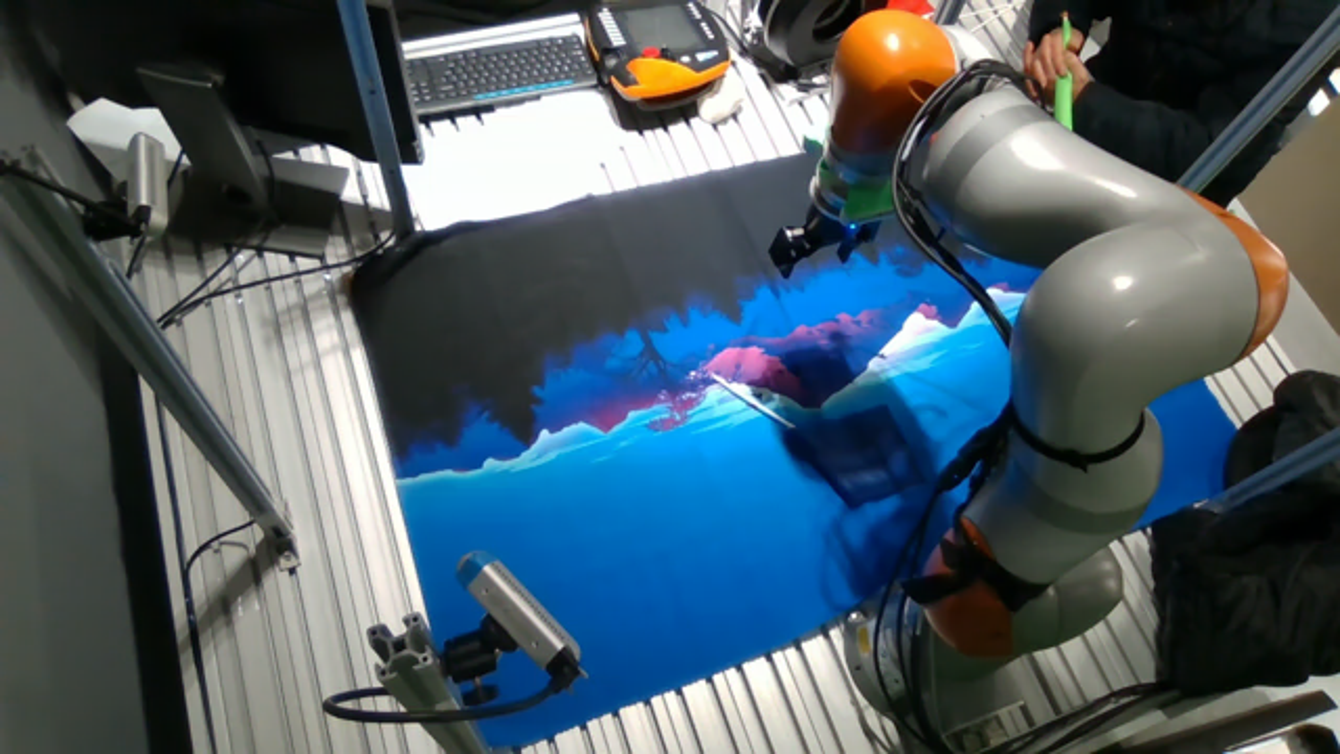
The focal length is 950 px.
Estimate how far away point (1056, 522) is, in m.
0.868
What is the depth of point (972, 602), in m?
0.943
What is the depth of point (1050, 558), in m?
0.890
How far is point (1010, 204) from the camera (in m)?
0.832
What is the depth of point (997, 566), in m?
0.919
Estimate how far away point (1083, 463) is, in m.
0.804
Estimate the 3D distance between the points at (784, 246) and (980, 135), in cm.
41.6
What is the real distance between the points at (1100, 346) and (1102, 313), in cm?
2.5
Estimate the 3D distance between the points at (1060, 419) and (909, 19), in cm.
45.1
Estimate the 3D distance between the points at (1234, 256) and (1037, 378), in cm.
16.7
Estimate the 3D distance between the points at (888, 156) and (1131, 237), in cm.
35.9
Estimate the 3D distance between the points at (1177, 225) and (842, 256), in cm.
62.6
